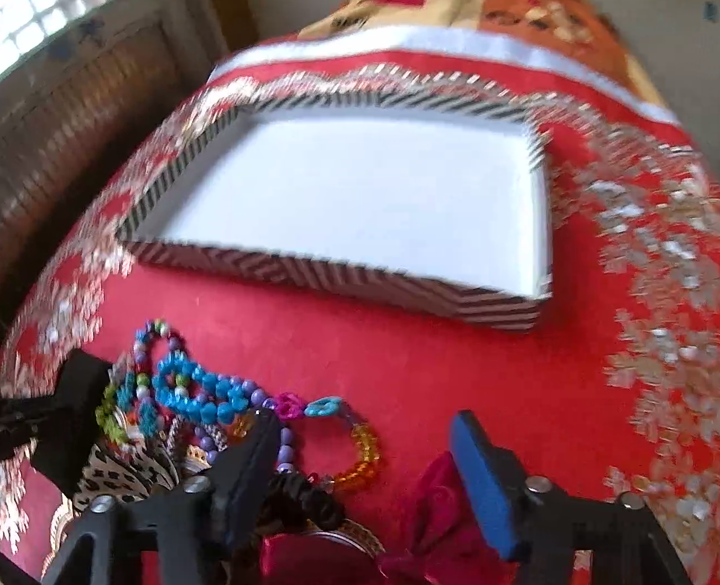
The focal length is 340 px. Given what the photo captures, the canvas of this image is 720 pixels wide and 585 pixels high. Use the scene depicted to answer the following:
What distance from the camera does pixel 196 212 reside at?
292 mm

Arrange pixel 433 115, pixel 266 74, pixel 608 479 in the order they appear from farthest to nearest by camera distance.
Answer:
1. pixel 266 74
2. pixel 433 115
3. pixel 608 479

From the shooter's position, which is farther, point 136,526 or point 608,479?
point 608,479

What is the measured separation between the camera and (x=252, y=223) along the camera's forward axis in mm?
265

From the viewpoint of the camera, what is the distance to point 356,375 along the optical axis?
0.593 ft

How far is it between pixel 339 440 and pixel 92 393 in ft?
0.603

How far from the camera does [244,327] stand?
21.0cm

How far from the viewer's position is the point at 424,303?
0.185 meters

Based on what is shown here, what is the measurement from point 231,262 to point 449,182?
175 mm

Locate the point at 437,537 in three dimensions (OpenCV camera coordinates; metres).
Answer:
(0.033, 0.102, 0.114)

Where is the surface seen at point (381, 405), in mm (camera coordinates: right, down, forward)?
(11, 58, 170)

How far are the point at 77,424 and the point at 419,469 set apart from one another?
0.227m

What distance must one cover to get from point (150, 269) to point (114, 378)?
0.348 feet

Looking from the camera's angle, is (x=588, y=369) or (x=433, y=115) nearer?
(x=588, y=369)

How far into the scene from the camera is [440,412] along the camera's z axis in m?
0.163

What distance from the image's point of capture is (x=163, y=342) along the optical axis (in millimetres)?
212

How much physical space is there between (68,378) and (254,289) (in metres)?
0.166

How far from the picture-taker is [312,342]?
0.644 ft

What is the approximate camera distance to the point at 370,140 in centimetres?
30.9

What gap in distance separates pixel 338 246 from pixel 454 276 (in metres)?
0.081

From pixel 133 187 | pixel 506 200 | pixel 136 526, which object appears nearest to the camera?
pixel 136 526

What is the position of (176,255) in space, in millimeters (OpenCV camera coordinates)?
(-138, -31, 231)

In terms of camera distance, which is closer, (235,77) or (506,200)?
(506,200)
